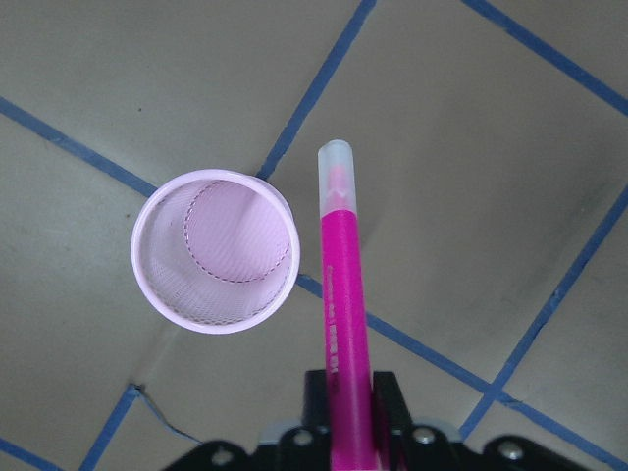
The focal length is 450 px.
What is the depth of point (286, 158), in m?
0.331
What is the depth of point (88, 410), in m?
0.354
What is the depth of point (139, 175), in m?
0.329
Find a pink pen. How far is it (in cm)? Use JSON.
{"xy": [354, 451], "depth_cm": 13.8}
